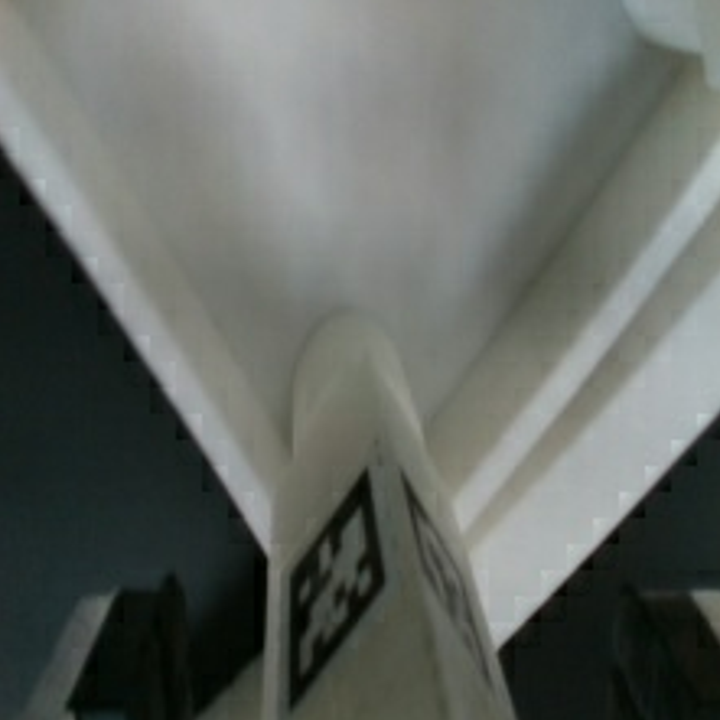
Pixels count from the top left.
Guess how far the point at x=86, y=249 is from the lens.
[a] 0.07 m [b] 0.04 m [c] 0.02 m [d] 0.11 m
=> [d]
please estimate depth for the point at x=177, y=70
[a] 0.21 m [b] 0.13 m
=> [b]
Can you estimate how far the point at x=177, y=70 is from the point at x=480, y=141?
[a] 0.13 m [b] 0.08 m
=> [b]
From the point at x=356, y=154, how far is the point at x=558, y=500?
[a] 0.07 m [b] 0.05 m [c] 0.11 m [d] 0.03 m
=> [a]
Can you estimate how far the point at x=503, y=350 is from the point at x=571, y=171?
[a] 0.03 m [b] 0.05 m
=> [a]
